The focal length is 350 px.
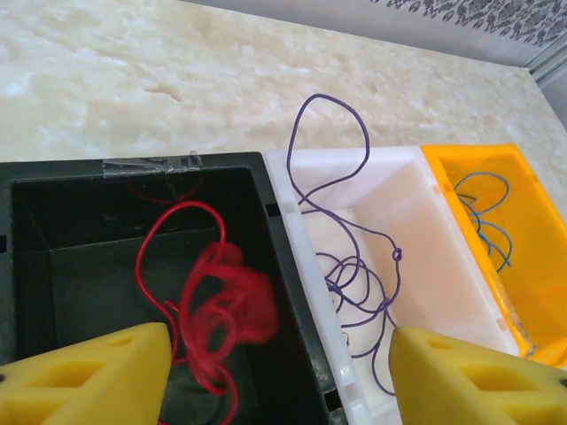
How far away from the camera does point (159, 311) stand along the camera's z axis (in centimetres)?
20.4

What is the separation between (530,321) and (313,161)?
0.796ft

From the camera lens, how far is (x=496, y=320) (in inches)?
7.90

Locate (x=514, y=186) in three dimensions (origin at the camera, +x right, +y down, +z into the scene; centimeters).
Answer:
(20.0, -2.5, 29.2)

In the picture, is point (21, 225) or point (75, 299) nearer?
point (21, 225)

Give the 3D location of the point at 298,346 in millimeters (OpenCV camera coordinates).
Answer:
(9, 59, 156)

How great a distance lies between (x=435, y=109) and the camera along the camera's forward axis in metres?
0.416

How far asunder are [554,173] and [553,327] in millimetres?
279

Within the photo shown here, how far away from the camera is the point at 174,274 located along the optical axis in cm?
21.7

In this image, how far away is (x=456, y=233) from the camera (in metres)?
0.219

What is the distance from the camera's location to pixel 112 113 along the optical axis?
0.251m

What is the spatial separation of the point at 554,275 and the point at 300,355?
24.2cm

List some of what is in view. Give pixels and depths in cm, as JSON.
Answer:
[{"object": "orange bin", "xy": [531, 230], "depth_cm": 28.5}, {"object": "black bin", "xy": [283, 266], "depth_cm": 16.4}, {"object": "white bin", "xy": [426, 230], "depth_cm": 23.2}]

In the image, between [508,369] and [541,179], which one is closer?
[508,369]

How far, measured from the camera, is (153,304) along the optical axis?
20.5cm

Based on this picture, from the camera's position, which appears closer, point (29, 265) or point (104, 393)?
point (104, 393)

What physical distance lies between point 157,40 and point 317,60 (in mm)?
163

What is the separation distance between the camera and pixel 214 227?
23.6 centimetres
